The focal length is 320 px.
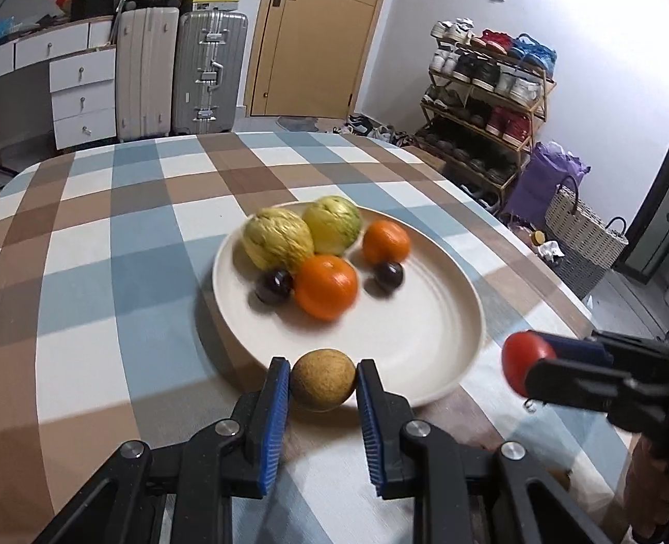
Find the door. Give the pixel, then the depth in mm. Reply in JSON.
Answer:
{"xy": [316, 39], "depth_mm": 1883}

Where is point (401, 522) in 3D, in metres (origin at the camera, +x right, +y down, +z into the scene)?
(0.037, 0.130, 0.125)

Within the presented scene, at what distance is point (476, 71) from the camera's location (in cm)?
125.3

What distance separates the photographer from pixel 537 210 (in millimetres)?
1211

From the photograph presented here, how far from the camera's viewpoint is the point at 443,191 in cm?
47.1

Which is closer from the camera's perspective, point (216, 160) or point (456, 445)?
point (456, 445)

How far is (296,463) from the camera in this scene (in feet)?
0.462

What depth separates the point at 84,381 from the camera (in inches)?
5.35

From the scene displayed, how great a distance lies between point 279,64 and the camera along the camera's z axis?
75.17 inches

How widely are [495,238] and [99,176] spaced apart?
52.0 centimetres

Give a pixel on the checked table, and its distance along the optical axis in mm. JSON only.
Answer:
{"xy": [73, 272], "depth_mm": 190}

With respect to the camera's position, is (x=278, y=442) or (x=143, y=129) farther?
(x=143, y=129)

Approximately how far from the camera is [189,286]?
21.3cm

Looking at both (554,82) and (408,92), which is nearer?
(554,82)

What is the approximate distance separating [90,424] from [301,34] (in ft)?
8.067

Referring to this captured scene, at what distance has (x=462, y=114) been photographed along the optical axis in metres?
1.457

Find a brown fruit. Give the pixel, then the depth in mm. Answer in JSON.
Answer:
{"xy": [322, 378], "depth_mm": 112}

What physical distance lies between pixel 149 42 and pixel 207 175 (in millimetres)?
1371

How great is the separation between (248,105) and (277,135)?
74.62 inches

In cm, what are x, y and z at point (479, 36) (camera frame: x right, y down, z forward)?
(83.0, -133.6, 129.1)

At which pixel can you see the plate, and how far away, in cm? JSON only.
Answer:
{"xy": [434, 333], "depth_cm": 23.0}
